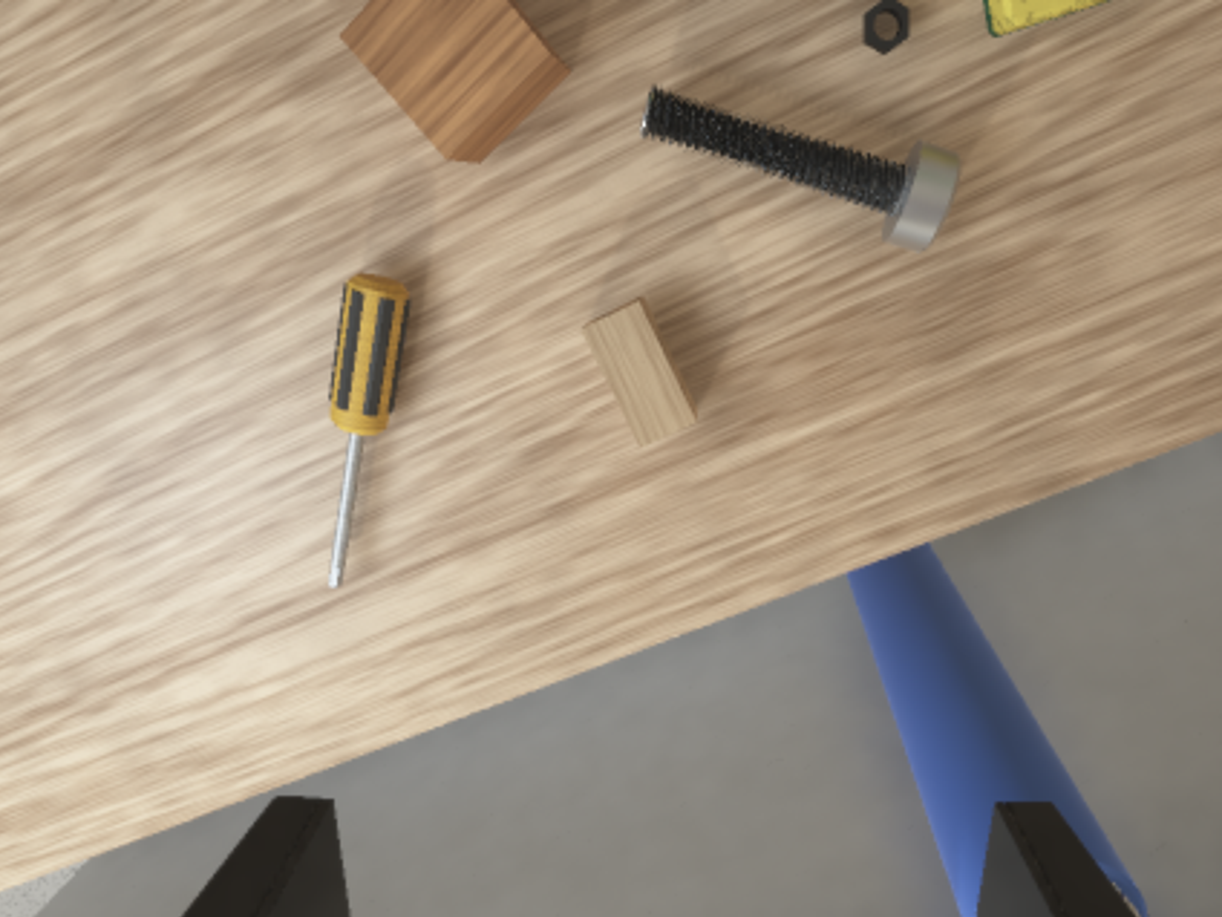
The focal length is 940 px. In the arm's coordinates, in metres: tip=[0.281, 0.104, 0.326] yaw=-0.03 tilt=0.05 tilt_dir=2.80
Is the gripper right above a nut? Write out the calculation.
Nut: at (900, 27)
Going straight down, the gripper lands at: (704, 369)
Error right in the picture ~ 0.070 m
Error up in the picture ~ 0.129 m
Picture right, in the arm's axes = (cos(yaw), sin(yaw)) = (cos(-0.03), sin(-0.03)) = (1.000, -0.030)
Picture up, in the arm's axes = (-sin(yaw), cos(yaw)) = (0.030, 1.000)
Move = error right * picture right + error up * picture up = 0.070 * (1.000, -0.030) + 0.129 * (0.030, 1.000) = (0.074, 0.127) m
New position = tip + move = (0.281, 0.104) + (0.074, 0.127) = (0.355, 0.231) m
Length of the move = sqrt(0.074**2 + 0.127**2) = 0.147 m
Lined up (within 0.02 m)? 0.147 >= 0.02, so no
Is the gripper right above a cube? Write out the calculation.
Cube: at (456, 67)
Going straight down, the gripper lands at: (704, 369)
Error right in the picture ~ -0.086 m
Error up in the picture ~ 0.109 m
Picture right, in the arm's axes = (cos(yaw), sin(yaw)) = (cos(-0.03), sin(-0.03)) = (1.000, -0.030)
Picture up, in the arm's axes = (-sin(yaw), cos(yaw)) = (0.030, 1.000)
Move = error right * picture right + error up * picture up = -0.086 * (1.000, -0.030) + 0.109 * (0.030, 1.000) = (-0.083, 0.112) m
New position = tip + move = (0.281, 0.104) + (-0.083, 0.112) = (0.198, 0.216) m
Length of the move = sqrt((-0.083)**2 + 0.112**2) = 0.139 m
Lined up (within 0.02 m)? 0.139 >= 0.02, so no
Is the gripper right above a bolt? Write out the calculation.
Bolt: at (831, 168)
Going straight down, the gripper lands at: (704, 369)
Error right in the picture ~ 0.046 m
Error up in the picture ~ 0.079 m
Picture right, in the arm's axes = (cos(yaw), sin(yaw)) = (cos(-0.03), sin(-0.03)) = (1.000, -0.030)
Picture up, in the arm's axes = (-sin(yaw), cos(yaw)) = (0.030, 1.000)
Move = error right * picture right + error up * picture up = 0.046 * (1.000, -0.030) + 0.079 * (0.030, 1.000) = (0.048, 0.078) m
New position = tip + move = (0.281, 0.104) + (0.048, 0.078) = (0.329, 0.182) m
Length of the move = sqrt(0.048**2 + 0.078**2) = 0.092 m
Lined up (within 0.02 m)? 0.092 >= 0.02, so no
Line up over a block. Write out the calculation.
Block: at (641, 370)
Going straight down, the gripper lands at: (704, 369)
Error right in the picture ~ -0.025 m
Error up in the picture ~ 0.003 m
Picture right, in the arm's axes = (cos(yaw), sin(yaw)) = (cos(-0.03), sin(-0.03)) = (1.000, -0.030)
Picture up, in the arm's axes = (-sin(yaw), cos(yaw)) = (0.030, 1.000)
Move = error right * picture right + error up * picture up = -0.025 * (1.000, -0.030) + 0.003 * (0.030, 1.000) = (-0.025, 0.004) m
New position = tip + move = (0.281, 0.104) + (-0.025, 0.004) = (0.256, 0.108) m
Length of the move = sqrt((-0.025)**2 + 0.004**2) = 0.025 m
Lined up to begin with (within 0.02 m)? 0.025 >= 0.02, so no
